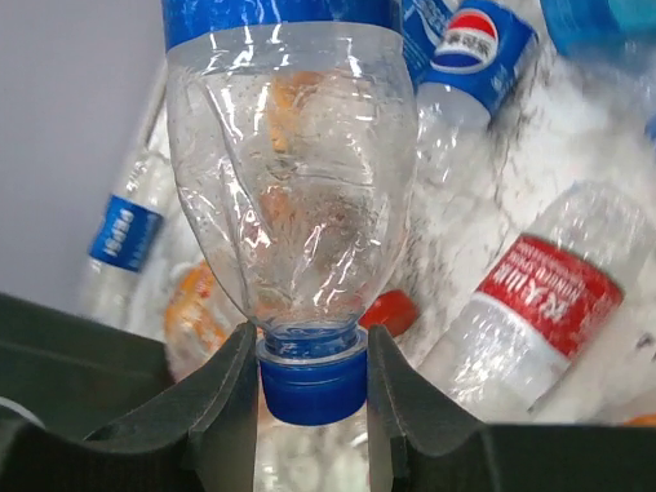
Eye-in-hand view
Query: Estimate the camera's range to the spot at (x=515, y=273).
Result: approx. 11.6 in
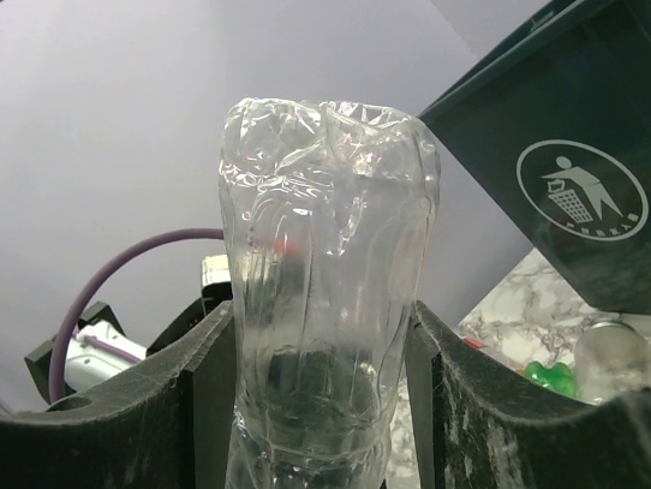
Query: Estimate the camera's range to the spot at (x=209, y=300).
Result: approx. 13.1 in
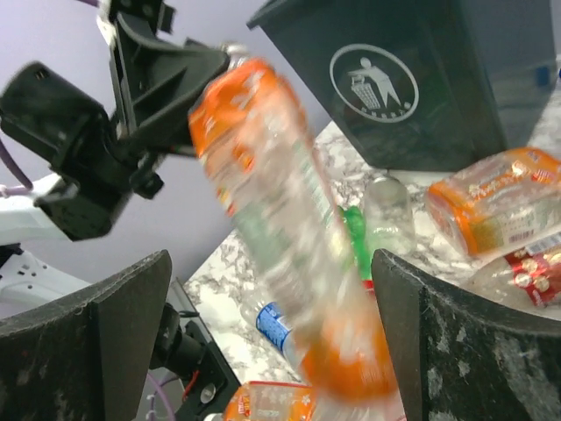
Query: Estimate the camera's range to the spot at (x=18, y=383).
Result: approx. 2.6 in
